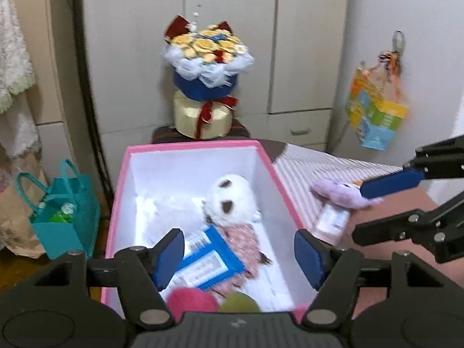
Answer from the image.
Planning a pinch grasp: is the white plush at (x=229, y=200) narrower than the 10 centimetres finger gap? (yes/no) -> Yes
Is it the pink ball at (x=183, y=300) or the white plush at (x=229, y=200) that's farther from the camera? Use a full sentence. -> Of the two, the pink ball at (x=183, y=300) and the white plush at (x=229, y=200), the farther is the white plush.
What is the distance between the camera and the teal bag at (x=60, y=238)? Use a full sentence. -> The teal bag at (x=60, y=238) lies at roughly 82 centimetres from the camera.
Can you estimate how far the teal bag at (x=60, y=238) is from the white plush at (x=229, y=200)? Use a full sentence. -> The vector from the white plush at (x=229, y=200) to the teal bag at (x=60, y=238) has a length of 75 centimetres.
